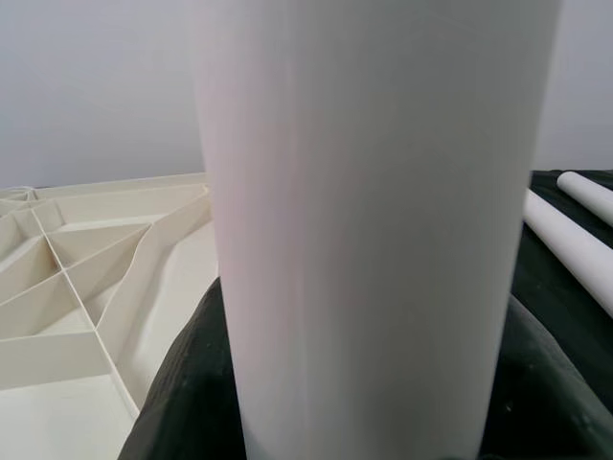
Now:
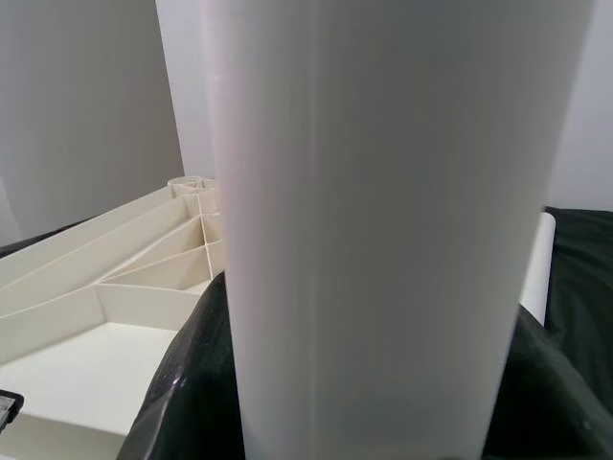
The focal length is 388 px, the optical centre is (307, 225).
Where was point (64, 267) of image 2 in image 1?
out of view
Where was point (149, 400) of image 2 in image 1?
on the gripper
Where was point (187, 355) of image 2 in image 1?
on the gripper
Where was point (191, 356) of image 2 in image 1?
on the gripper
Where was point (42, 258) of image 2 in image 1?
out of view
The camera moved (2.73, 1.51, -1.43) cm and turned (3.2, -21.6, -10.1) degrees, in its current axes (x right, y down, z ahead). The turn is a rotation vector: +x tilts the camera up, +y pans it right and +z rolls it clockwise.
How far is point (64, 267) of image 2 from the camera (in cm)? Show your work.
Same point in image 1: out of view, so can't triangulate
Depth by eye ≈ 31.2 cm
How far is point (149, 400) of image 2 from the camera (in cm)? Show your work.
Same point in image 1: it moves with the camera, so can't triangulate
Depth by eye ≈ 5.7 cm
